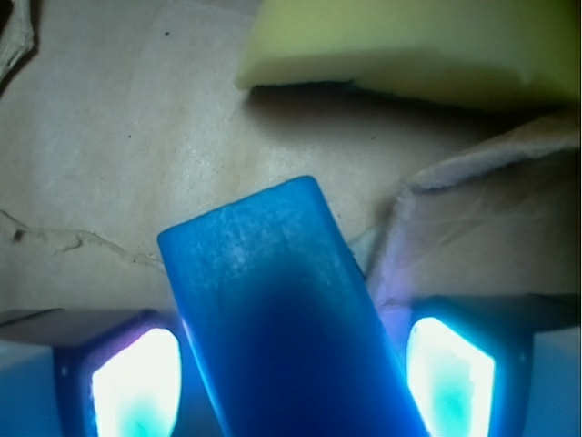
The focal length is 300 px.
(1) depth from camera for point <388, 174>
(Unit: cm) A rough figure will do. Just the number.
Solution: 7
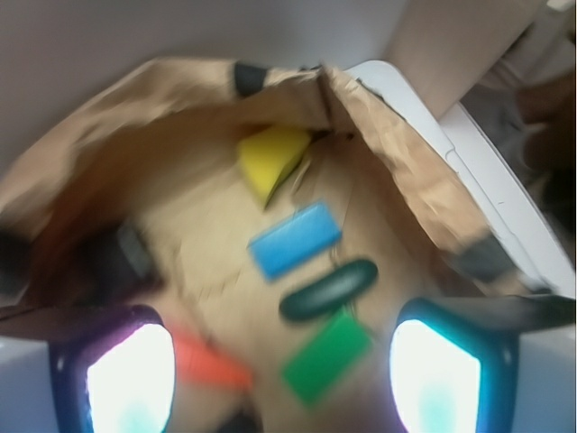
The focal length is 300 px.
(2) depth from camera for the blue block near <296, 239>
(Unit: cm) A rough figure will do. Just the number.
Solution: 20
